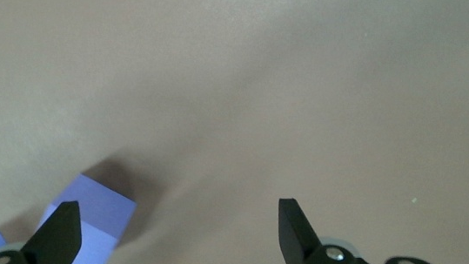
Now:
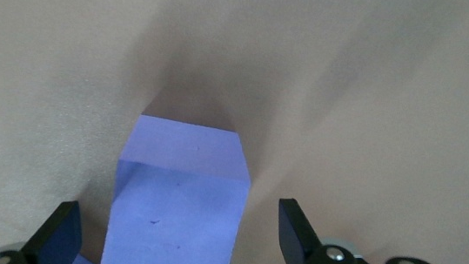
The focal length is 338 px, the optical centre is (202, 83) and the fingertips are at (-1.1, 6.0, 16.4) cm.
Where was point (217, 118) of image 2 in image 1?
[127, 190]
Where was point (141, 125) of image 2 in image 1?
[77, 181]
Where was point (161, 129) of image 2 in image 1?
[88, 188]
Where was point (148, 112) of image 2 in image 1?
[86, 174]
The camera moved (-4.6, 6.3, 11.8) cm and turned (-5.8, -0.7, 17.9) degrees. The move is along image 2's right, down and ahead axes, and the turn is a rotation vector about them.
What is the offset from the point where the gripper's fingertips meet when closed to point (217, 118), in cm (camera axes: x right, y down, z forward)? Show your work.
In image 1: (127, 190)
Lens distortion: small
With the camera's turn undone = (127, 190) rotated by (5.8, 0.7, -17.9) degrees = (164, 170)
Disparity in x = 164 − 217 = -53 px
Pixels from centre = 164 − 202 = -38 px
Depth = (focal length × move right − pixels from centre × move ahead) ÷ disparity = (338 × (-4.6) − (-38) × 11.8) ÷ (-53) = (-1554.8 − (-448.4)) ÷ (-53) = -1106.4 ÷ (-53) = 20.9 cm
Right of the camera = (x − centre x) × depth ÷ focal length = (217 − 202) × 20.9 ÷ 338 = 0.9 cm
Down from the camera = (y − centre y) × depth ÷ focal length = (118 − 83) × 20.9 ÷ 338 = 2.2 cm
From the fingertips = (right, down, depth) − fingertips = (0.9, 2.2, 20.9) − (-1.1, 6.0, 16.4) = (2.0, -3.8, 4.5) cm
Between the fingers? no
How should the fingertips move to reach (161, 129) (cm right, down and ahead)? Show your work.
In image 1: (88, 188)
Lens distortion: small
With the camera's turn undone = (88, 188) rotated by (5.8, 0.7, -17.9) degrees = (127, 180)
Disparity in y = 180 − 129 = 51 px
Pixels from centre = 180 − 83 = 97 px
Depth = (focal length × move down − pixels from centre × move ahead) ÷ disparity = (338 × 6.3 − 97 × 11.8) ÷ 51 = (2129.4 − 1144.6) ÷ 51 = 984.8 ÷ 51 = 19.3 cm
Right of the camera = (x − centre x) × depth ÷ focal length = (161 − 202) × 19.3 ÷ 338 = -2.3 cm
Down from the camera = (y − centre y) × depth ÷ focal length = (129 − 83) × 19.3 ÷ 338 = 2.6 cm
From the fingertips = (right, down, depth) − fingertips = (-2.3, 2.6, 19.3) − (-1.1, 6.0, 16.4) = (-1.2, -3.4, 2.9) cm
Between the fingers? no
